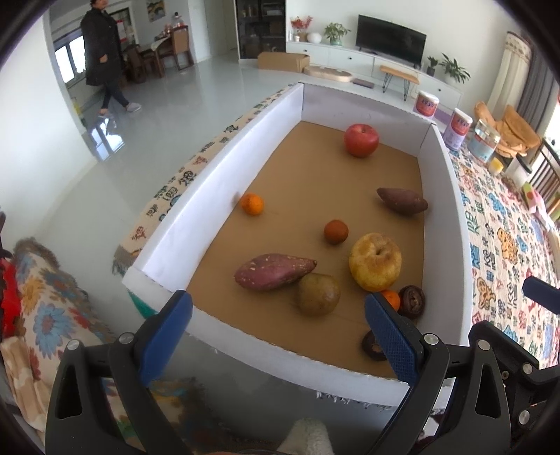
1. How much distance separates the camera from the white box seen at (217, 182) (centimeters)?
24.7 centimeters.
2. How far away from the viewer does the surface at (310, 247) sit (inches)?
11.1 inches.
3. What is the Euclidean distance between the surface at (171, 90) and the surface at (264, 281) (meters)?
3.076 meters.
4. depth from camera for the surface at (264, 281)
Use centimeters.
22.4 centimeters.
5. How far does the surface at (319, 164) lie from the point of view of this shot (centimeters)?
37.2 centimeters.
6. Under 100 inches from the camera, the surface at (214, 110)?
Yes.
